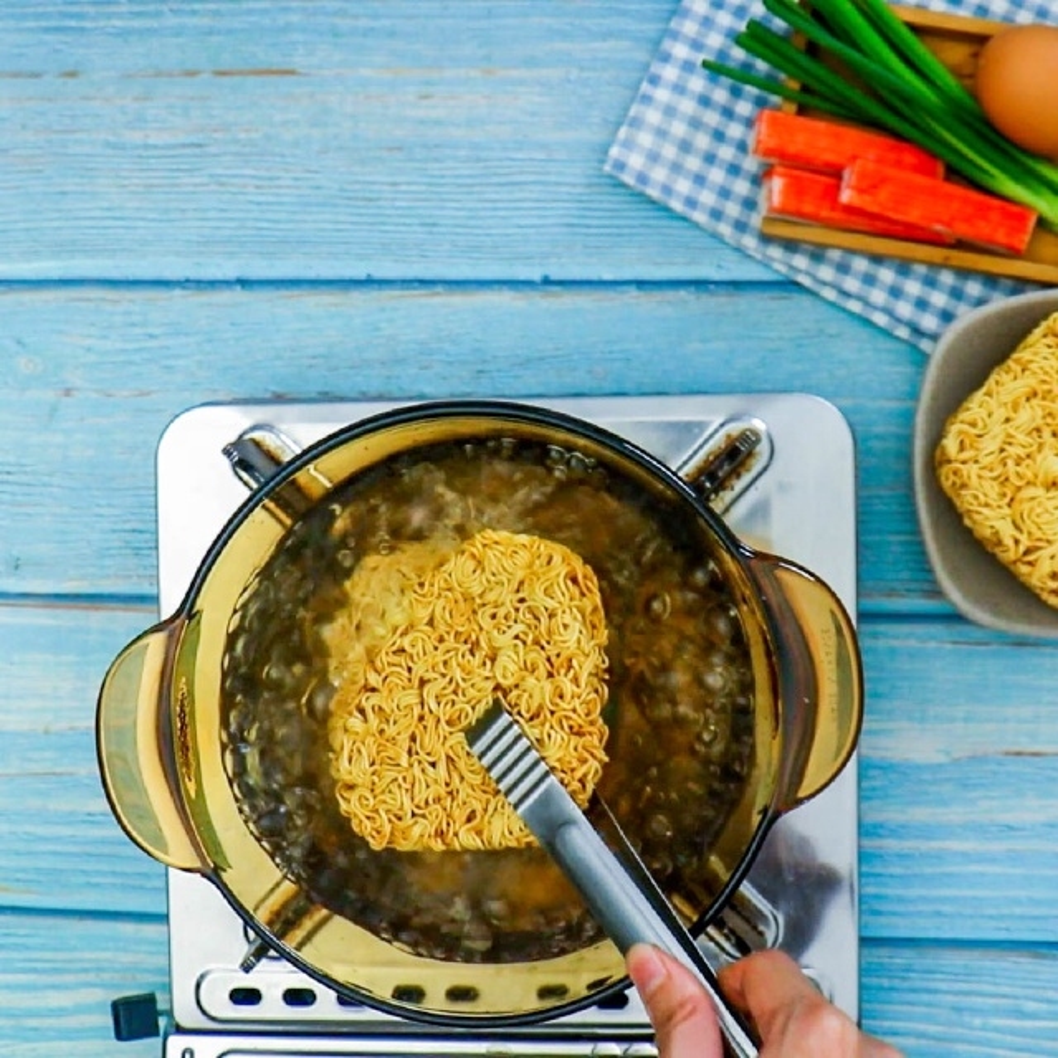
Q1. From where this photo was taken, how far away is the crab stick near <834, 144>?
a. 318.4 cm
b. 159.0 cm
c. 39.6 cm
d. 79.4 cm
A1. d

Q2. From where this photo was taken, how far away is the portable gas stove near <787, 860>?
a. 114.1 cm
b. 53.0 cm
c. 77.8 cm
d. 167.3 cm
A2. c

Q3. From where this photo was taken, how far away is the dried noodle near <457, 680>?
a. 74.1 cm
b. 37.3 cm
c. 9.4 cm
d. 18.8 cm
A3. a

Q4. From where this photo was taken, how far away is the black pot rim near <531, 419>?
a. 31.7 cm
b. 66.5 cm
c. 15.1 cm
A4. b

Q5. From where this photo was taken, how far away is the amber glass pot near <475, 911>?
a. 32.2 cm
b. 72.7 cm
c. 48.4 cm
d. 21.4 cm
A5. b

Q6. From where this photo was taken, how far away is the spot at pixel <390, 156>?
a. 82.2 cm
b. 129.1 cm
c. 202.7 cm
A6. a

